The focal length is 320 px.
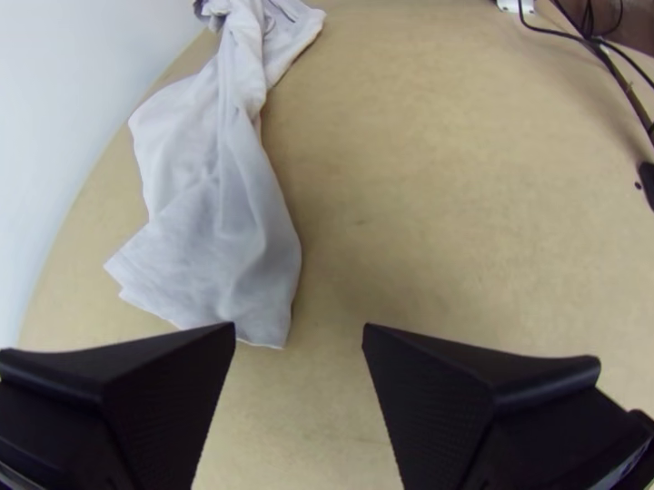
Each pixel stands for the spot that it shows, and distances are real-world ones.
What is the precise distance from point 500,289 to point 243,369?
0.157m

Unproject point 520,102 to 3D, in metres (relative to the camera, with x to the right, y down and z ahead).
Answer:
(0.166, -0.119, 0.209)

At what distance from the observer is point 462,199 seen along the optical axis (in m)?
0.188

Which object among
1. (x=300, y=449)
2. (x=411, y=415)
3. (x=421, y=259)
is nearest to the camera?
(x=411, y=415)

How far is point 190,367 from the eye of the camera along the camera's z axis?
0.226ft

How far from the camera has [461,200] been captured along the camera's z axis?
18.7 centimetres

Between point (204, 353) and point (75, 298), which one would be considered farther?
point (75, 298)

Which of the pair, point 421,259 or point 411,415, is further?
point 421,259

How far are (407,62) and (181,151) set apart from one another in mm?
274

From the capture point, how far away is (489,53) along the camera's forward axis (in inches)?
9.90

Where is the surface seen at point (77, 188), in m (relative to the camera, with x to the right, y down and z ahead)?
(-0.458, -0.109, 0.441)

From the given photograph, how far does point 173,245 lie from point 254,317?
11.5cm

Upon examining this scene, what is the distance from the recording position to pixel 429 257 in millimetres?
177

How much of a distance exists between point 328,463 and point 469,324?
104 millimetres

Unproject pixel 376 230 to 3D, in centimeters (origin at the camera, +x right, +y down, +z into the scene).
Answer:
(3.1, -0.9, 19.8)

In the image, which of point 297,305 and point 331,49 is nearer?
point 297,305

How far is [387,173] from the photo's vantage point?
217mm

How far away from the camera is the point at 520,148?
189 mm

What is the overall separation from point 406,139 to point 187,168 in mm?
228

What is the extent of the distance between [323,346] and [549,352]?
0.128 meters

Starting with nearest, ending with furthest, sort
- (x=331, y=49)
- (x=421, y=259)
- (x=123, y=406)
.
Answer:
(x=123, y=406)
(x=421, y=259)
(x=331, y=49)

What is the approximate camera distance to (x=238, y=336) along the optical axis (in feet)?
0.621

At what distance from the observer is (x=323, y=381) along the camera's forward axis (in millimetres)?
161
